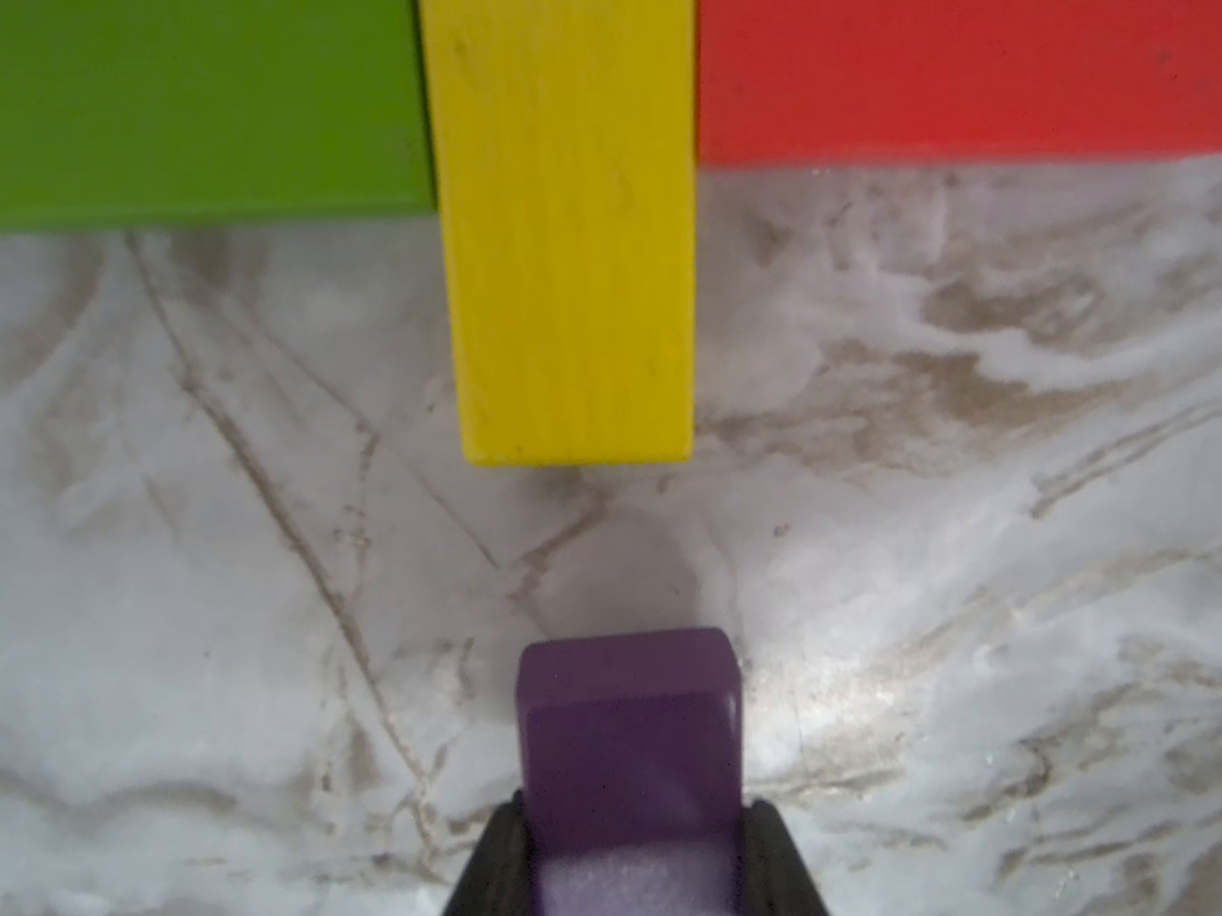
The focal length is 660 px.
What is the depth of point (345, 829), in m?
0.117
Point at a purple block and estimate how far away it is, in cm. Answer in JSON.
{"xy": [625, 718], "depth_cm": 8.4}
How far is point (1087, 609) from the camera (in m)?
0.102
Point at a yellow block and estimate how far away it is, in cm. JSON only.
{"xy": [569, 162], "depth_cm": 7.1}
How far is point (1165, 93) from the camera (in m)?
0.068
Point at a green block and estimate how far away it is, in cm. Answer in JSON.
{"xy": [138, 52], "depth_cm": 6.9}
